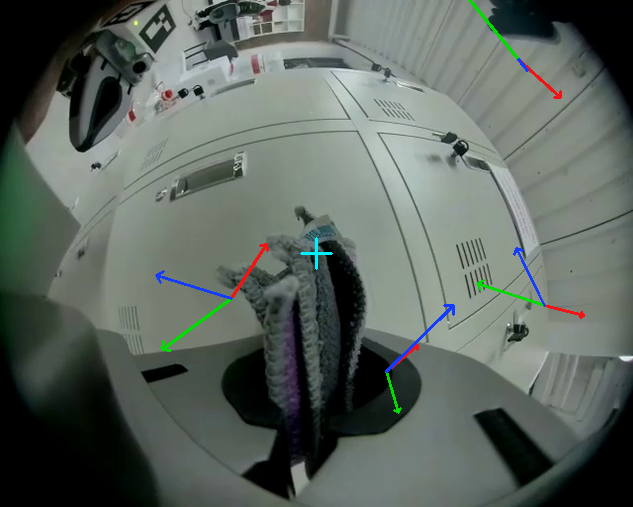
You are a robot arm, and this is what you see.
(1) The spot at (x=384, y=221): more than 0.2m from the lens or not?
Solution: Nope.
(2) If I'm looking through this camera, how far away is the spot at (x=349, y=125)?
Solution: 0.170m.
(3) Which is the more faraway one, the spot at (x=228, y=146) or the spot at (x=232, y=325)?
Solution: The spot at (x=228, y=146).
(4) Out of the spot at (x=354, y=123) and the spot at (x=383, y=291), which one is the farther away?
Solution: The spot at (x=354, y=123).
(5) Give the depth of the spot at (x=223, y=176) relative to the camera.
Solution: 0.142m.
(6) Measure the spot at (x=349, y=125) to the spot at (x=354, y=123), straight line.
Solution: 0.013m.
